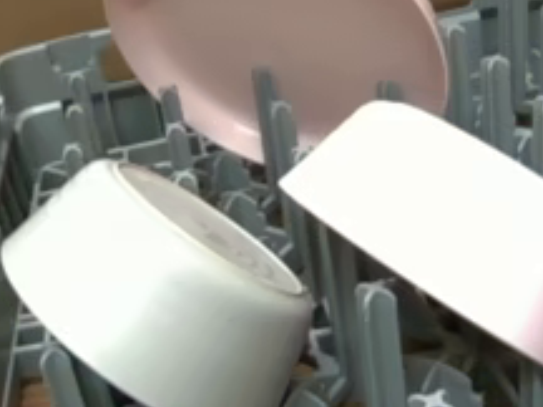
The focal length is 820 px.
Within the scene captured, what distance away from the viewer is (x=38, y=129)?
1.708ft

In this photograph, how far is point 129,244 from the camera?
255 millimetres

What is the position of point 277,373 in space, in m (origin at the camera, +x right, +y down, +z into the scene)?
(0.001, 0.055, 0.272)

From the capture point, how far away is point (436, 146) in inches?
10.87

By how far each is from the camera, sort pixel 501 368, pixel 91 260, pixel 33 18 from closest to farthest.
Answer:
pixel 91 260
pixel 501 368
pixel 33 18

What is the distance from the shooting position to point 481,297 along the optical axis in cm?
25.7

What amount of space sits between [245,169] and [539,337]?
267 millimetres

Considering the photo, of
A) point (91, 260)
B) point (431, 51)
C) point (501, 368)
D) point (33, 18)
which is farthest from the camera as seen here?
point (33, 18)

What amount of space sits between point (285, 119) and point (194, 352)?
8.79 inches

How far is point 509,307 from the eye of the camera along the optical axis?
0.847 ft

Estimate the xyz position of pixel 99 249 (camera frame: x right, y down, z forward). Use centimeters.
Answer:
(-5.5, 1.5, 25.6)

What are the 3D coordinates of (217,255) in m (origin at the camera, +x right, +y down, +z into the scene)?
(-0.018, 0.016, 0.261)

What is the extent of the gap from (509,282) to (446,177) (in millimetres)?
36

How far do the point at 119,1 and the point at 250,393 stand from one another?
0.815ft

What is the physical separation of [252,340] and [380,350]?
41mm

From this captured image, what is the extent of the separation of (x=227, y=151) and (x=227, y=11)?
0.349 feet

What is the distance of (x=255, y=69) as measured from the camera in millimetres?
447

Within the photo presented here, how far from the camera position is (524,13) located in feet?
1.814

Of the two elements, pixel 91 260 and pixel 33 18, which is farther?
pixel 33 18

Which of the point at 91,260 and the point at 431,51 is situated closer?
the point at 91,260

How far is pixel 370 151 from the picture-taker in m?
0.284

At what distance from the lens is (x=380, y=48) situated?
39.0 centimetres

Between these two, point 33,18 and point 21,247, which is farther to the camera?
point 33,18
